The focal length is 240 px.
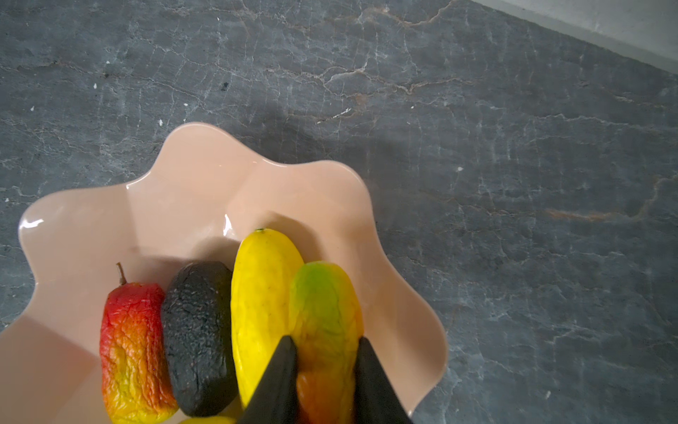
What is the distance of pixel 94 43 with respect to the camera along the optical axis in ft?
0.741

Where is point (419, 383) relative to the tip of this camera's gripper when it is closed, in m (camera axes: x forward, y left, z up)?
(0.034, -0.050, -0.037)

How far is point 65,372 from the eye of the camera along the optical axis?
0.148 meters

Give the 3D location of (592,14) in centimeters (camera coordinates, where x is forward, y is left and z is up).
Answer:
(21.6, -24.0, 16.6)

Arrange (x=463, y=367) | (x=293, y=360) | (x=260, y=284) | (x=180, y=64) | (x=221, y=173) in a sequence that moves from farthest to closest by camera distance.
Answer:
1. (x=180, y=64)
2. (x=463, y=367)
3. (x=221, y=173)
4. (x=260, y=284)
5. (x=293, y=360)

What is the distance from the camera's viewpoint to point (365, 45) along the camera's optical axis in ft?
0.758

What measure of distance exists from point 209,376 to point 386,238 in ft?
0.495

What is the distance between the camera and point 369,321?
153 millimetres

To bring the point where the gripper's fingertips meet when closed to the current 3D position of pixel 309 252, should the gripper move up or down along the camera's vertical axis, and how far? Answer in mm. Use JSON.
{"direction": "up", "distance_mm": 22}

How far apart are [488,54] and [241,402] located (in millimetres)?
335

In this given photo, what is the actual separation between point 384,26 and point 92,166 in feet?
0.968

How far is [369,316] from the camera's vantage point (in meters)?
0.153

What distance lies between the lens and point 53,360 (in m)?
0.144

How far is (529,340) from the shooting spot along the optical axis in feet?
0.624

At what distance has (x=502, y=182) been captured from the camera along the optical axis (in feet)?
0.693

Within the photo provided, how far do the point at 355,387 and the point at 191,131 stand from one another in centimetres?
14.7

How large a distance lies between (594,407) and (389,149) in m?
0.248

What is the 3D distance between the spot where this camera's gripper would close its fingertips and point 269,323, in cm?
5.0

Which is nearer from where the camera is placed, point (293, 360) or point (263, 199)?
point (293, 360)

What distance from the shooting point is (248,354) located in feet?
0.424

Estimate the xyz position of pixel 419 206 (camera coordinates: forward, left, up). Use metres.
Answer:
(0.206, -0.078, 0.003)

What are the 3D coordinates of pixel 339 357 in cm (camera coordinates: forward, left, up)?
(7.6, -0.3, -4.4)

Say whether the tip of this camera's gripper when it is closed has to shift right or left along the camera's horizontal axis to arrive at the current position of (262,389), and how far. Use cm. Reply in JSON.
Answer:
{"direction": "left", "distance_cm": 1.8}

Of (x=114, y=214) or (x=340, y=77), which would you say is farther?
(x=340, y=77)

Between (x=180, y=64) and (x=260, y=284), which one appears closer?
(x=260, y=284)

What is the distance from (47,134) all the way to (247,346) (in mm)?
260

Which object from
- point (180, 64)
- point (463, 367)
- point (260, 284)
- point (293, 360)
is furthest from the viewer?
point (180, 64)
